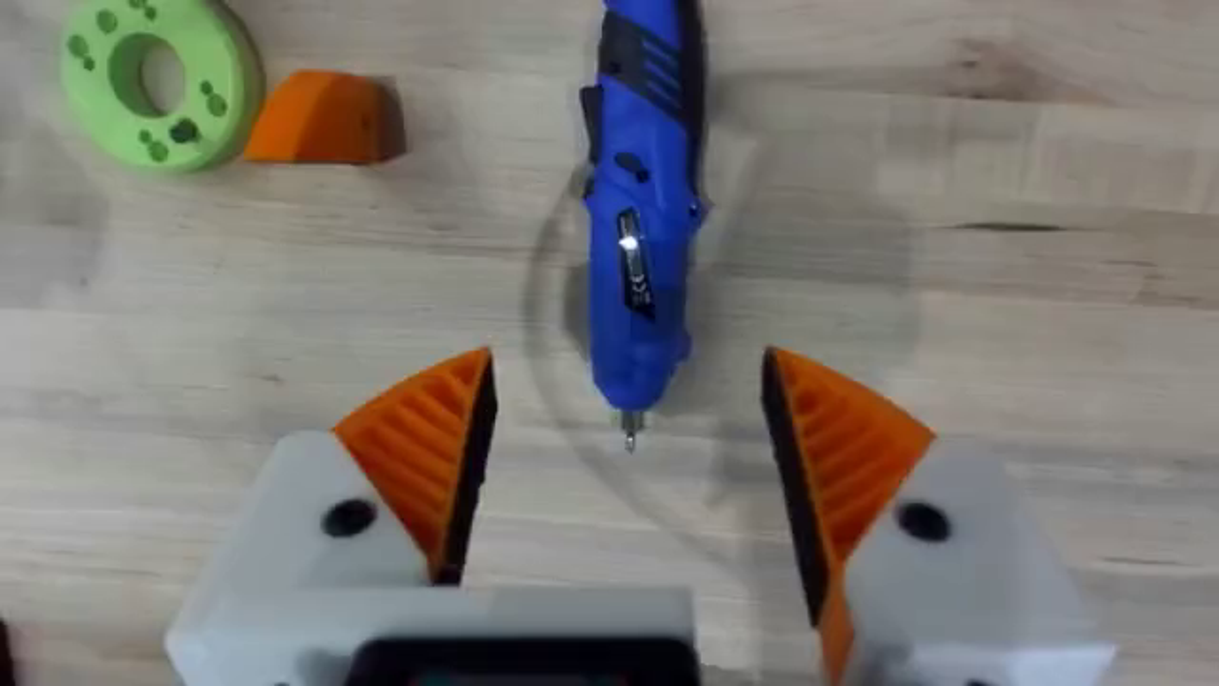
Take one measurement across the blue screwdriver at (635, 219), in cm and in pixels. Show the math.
True span ≈ 5.1 cm
Edge pixels: (588, 220), (701, 219)
Span in the image = √((701 - 588)² + (220 - 219)²) = 113 px
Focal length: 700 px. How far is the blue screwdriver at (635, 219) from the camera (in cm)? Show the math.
Depth = focal length · true span / span in the image = 700 · 5.1 / 113 = 31.6 cm
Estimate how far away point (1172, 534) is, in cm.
36.7
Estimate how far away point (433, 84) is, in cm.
34.0
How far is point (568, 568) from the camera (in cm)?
39.6
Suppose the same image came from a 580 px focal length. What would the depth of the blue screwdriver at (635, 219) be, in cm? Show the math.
Depth = focal length · true span / span in the image = 580 · 5.1 / 113 = 26.2 cm
